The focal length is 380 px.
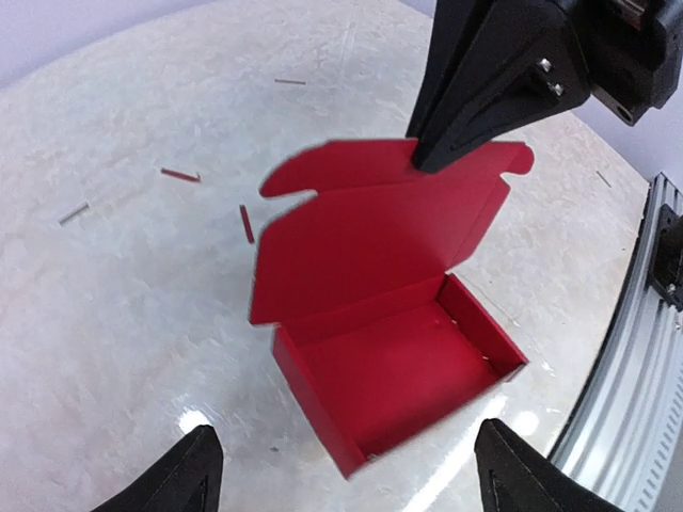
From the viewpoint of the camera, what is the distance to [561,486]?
57 mm

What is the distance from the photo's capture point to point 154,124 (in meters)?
0.328

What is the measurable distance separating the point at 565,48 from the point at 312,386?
167 mm

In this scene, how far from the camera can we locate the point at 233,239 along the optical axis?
0.278 metres

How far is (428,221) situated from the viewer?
181mm

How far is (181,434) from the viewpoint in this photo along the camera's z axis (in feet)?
0.656

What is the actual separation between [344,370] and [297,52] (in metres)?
0.403

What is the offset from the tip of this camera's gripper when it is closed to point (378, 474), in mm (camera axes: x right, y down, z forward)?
(21, 85, 114)

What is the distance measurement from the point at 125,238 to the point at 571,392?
380 mm

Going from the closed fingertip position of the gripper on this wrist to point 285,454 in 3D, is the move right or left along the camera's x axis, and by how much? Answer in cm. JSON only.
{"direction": "left", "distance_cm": 3.6}

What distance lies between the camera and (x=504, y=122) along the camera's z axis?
0.127m

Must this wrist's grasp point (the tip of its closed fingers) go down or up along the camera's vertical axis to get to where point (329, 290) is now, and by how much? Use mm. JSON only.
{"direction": "up", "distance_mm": 35}

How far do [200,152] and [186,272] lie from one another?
0.407 ft

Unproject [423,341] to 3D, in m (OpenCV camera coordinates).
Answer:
(0.050, 0.052, 0.226)

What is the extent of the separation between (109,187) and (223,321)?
0.165 m

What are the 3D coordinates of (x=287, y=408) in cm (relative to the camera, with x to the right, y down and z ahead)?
(-3.5, 9.5, 22.2)

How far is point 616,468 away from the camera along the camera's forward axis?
224 millimetres

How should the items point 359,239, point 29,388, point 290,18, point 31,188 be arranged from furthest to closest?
point 290,18 → point 31,188 → point 29,388 → point 359,239

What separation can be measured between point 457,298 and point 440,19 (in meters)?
0.171

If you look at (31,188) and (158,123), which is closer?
(31,188)

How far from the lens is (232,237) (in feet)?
0.914

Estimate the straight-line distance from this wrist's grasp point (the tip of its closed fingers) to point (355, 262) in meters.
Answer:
0.093

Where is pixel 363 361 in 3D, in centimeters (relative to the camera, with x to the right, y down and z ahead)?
(1.2, 5.9, 20.8)

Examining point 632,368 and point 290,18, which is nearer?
point 632,368

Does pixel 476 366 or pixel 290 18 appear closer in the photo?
pixel 476 366

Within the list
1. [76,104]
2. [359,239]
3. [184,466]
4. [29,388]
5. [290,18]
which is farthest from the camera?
[290,18]

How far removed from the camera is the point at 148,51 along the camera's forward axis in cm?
39.6
